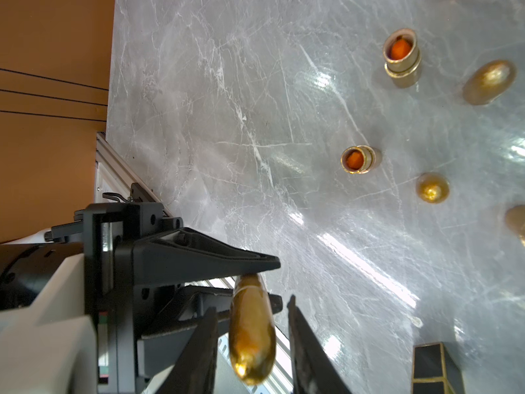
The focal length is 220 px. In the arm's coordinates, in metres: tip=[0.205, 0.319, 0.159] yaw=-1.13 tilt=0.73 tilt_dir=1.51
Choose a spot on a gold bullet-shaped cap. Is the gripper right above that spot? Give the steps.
Gold bullet-shaped cap: pixel (493, 78)
Spot straight below the gripper: (255, 318)
Offset right in the image ~ 0.077 m
Offset up in the image ~ 0.104 m
Image right, in the arm's axes = (cos(yaw), sin(yaw)) = (cos(-1.13), sin(-1.13)) = (0.427, -0.904)
Image up, in the arm's axes = (-sin(yaw), cos(yaw)) = (0.904, 0.427)
Move = offset right * image right + offset up * image up = 0.077 * (0.427, -0.904) + 0.104 * (0.904, 0.427) = (0.127, -0.025) m
Goal = tip + move = (0.205, 0.319) + (0.127, -0.025) = (0.332, 0.294) m
Distance to move = sqrt(0.127**2 + (-0.025)**2) = 0.129 m
Lined up (within 0.02 m)? 0.129 >= 0.02, so no
